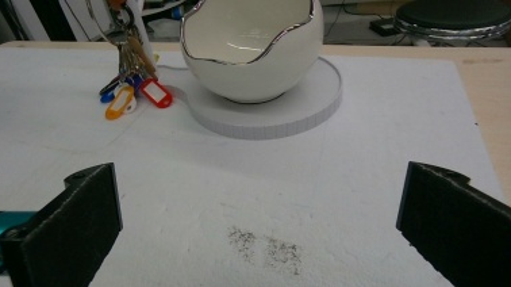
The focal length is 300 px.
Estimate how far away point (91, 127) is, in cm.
32.8
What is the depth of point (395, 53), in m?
0.376
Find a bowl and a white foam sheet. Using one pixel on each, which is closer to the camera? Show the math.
Bowl: at (252, 39), depth ≈ 32.3 cm
White foam sheet: at (261, 241), depth ≈ 19.6 cm
Depths: 19.6 < 32.3
Closer to the camera: white foam sheet
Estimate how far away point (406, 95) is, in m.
0.295
